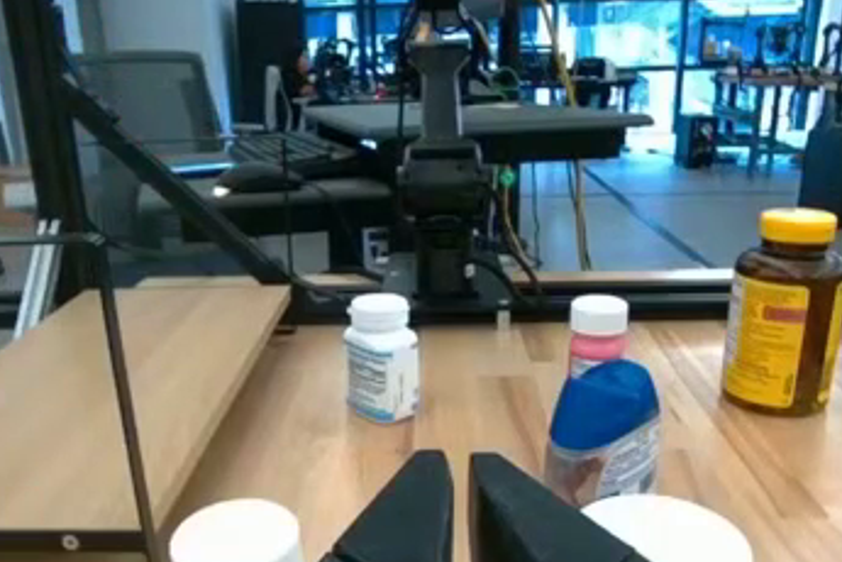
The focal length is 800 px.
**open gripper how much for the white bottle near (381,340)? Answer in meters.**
0.047 meters.

